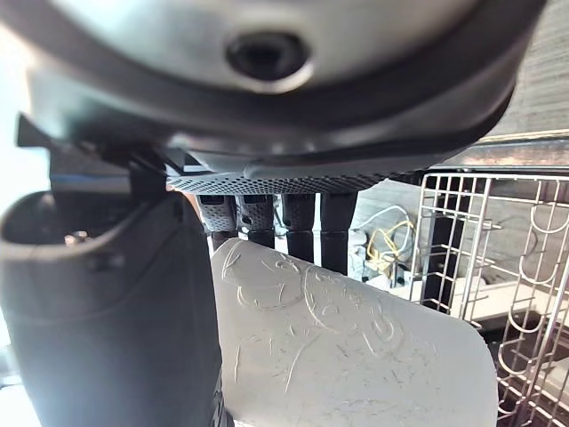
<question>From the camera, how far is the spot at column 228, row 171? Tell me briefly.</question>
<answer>Looks like 0.06 m.</answer>
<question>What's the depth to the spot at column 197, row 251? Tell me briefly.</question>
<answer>Depth: 0.06 m.</answer>
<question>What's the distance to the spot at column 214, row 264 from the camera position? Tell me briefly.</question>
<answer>Looks like 0.10 m.</answer>
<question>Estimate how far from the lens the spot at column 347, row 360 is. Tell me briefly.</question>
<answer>0.08 m, roughly.</answer>
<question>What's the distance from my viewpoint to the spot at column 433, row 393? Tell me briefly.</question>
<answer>0.08 m from the camera.</answer>
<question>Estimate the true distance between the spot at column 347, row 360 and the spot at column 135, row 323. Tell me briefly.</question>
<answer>Roughly 0.06 m.</answer>
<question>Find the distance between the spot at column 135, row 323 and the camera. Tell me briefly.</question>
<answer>Around 0.05 m.</answer>
